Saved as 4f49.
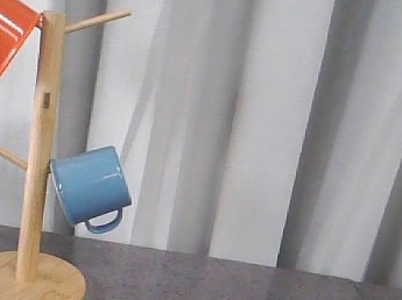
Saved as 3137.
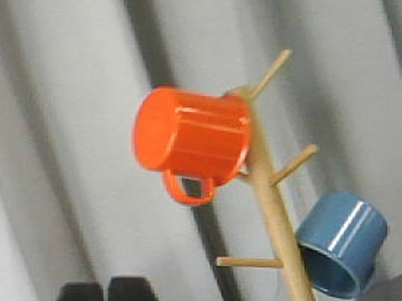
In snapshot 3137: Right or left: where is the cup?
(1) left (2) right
(2) right
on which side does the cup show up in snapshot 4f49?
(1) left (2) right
(1) left
